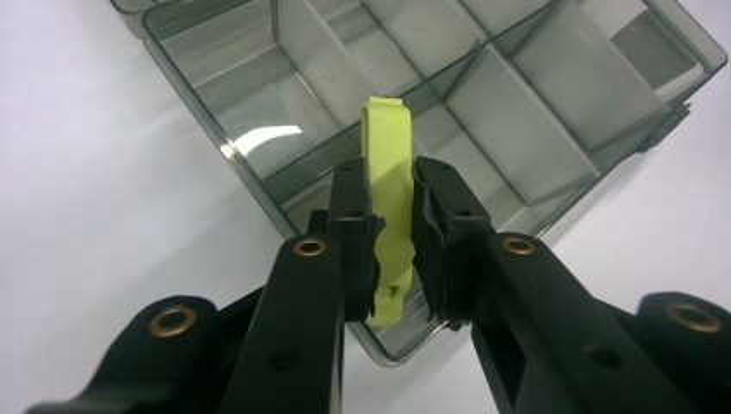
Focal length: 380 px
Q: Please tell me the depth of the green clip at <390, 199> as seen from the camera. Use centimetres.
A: 9.9 centimetres
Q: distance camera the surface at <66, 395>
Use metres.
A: 0.120 metres
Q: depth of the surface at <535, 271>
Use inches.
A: 2.7 inches
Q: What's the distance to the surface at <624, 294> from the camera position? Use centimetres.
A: 17.1 centimetres
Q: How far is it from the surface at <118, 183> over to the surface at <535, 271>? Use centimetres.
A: 14.4 centimetres
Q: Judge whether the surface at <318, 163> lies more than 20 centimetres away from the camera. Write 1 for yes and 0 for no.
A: 0
